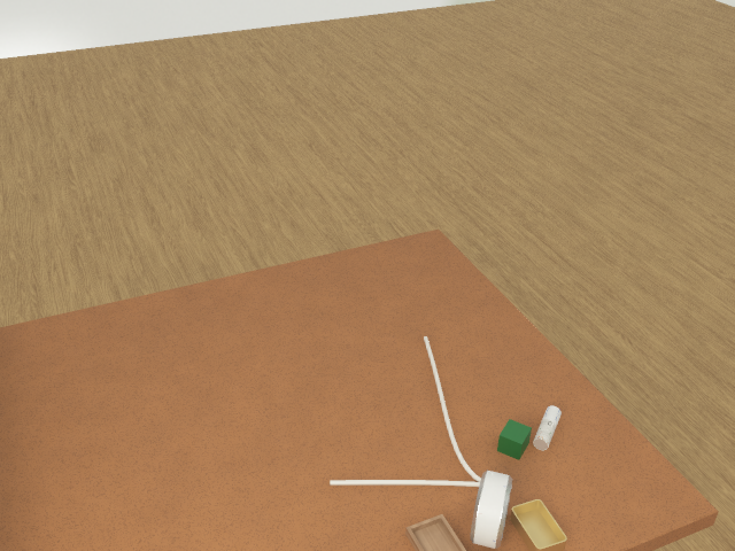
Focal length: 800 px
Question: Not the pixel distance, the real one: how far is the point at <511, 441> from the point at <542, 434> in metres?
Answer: 0.050

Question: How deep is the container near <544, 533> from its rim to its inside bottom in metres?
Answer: 0.017

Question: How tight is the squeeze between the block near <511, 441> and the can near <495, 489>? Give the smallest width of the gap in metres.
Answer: 0.085

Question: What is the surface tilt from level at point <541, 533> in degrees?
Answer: 0

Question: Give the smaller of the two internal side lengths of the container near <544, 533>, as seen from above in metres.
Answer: 0.038

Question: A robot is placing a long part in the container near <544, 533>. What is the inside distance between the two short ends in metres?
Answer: 0.062

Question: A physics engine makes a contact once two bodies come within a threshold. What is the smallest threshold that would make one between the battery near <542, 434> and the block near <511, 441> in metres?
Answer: 0.006

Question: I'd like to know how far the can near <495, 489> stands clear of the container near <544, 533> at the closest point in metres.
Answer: 0.005

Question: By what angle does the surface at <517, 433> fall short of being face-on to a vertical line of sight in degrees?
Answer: 0

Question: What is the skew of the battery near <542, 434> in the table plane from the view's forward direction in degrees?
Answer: 25

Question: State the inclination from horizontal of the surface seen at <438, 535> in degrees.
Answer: 0

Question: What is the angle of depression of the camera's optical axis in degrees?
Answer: 34

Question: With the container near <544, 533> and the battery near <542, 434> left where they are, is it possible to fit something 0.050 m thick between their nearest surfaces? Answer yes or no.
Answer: Yes

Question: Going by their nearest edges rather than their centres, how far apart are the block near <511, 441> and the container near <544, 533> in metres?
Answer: 0.080

